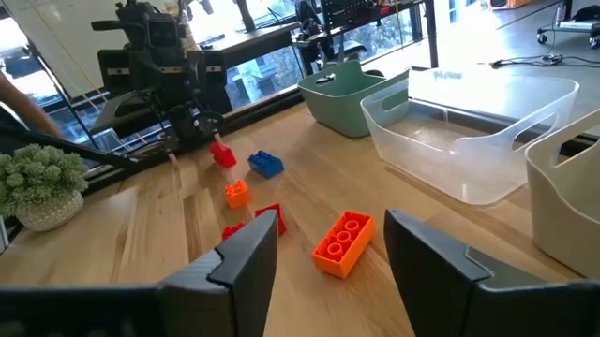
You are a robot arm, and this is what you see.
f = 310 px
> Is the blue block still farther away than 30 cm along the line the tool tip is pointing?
Yes
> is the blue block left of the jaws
Yes
